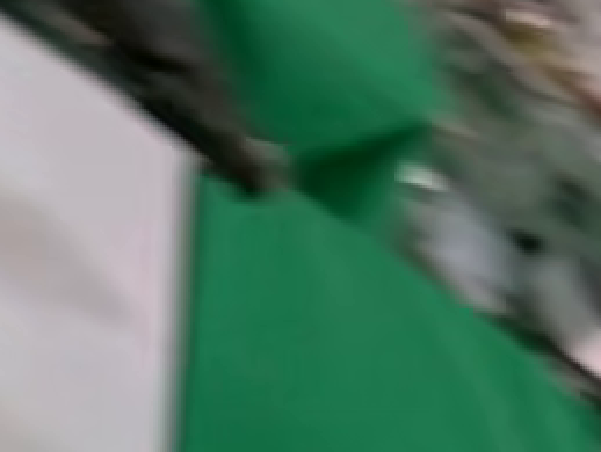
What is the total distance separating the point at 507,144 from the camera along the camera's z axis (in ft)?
16.694

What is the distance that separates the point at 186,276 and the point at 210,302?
3.3 cm

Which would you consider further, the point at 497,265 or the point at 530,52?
the point at 530,52

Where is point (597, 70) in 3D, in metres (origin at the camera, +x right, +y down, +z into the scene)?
(1.826, -0.951, 6.259)

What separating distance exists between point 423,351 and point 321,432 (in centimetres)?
26.2

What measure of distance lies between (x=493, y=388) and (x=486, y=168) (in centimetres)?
364.2

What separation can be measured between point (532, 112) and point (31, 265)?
5.535 m

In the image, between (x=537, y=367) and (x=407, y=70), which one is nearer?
(x=537, y=367)

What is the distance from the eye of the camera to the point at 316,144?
1.594 m

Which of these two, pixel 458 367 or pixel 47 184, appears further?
pixel 458 367

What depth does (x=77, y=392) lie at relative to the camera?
0.592 metres

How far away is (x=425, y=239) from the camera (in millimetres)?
3245

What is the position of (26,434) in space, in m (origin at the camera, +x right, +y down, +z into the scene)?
(-0.168, 0.128, 0.535)

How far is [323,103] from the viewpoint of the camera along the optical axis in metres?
1.547

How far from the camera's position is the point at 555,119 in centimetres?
606.3

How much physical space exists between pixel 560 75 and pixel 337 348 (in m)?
5.695

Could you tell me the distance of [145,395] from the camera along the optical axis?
0.640 metres

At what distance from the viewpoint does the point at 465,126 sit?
4835 millimetres

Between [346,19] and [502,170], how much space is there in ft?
10.740

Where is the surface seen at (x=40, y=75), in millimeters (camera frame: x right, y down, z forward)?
(-242, -142, 844)

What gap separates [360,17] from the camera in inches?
65.08

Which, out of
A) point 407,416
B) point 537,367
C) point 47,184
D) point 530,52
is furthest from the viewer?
point 530,52

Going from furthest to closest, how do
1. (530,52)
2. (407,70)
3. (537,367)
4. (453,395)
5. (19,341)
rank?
(530,52) > (407,70) > (537,367) > (453,395) > (19,341)
